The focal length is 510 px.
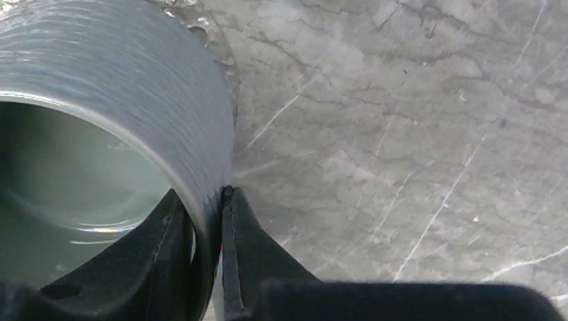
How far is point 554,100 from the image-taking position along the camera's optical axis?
0.232m

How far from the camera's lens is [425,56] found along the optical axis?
0.213 m

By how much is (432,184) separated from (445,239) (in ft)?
0.107

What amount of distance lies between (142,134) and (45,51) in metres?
0.033

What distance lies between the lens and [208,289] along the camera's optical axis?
13.1 centimetres

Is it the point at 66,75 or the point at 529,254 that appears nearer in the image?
the point at 66,75

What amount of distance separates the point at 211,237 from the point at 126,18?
0.074 metres

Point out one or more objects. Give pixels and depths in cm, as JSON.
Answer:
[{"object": "grey mug", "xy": [71, 97], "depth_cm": 10.3}]

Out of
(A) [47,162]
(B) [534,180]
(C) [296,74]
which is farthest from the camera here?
(B) [534,180]

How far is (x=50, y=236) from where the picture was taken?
183 mm

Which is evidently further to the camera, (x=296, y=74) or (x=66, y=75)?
(x=296, y=74)

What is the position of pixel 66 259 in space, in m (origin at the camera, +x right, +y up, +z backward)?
(-0.079, -0.036, -0.181)

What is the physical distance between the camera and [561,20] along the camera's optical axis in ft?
0.708

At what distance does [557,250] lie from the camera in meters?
0.271

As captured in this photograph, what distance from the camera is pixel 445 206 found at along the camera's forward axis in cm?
24.9

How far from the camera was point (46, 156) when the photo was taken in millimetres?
186

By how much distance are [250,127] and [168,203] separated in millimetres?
96

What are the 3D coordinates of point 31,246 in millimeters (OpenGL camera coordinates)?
(-90, -31, -175)
